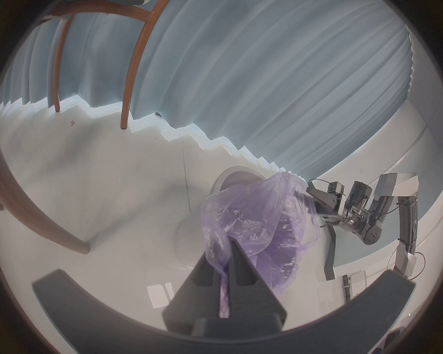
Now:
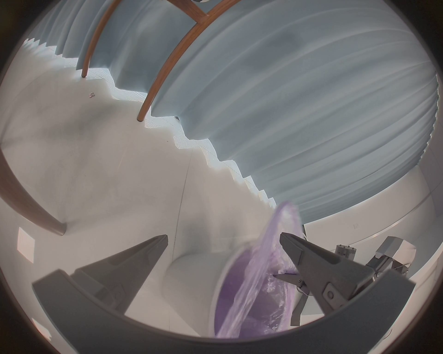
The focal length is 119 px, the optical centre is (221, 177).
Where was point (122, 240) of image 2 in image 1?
[144, 236]
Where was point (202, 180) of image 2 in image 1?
[199, 162]
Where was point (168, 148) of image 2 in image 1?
[159, 143]
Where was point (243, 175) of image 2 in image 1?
[238, 148]
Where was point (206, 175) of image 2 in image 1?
[202, 156]
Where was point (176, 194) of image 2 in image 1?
[180, 181]
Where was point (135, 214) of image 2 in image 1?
[148, 210]
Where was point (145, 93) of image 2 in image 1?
[120, 102]
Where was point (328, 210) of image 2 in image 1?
[330, 160]
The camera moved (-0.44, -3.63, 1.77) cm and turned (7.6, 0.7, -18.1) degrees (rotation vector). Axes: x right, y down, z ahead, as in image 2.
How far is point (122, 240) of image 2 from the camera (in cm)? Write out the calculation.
Same point in image 1: (144, 236)
Lens distortion: too large to triangulate
Depth: about 21.3 cm
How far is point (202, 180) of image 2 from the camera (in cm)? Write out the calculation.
Same point in image 1: (199, 162)
Lens distortion: small
With the camera's turn undone = (199, 162) rotated by (-7.6, -0.7, 18.1) degrees = (201, 171)
Parallax in y = 171 - 180 = -9 px, too small to triangulate
Depth: about 51.3 cm
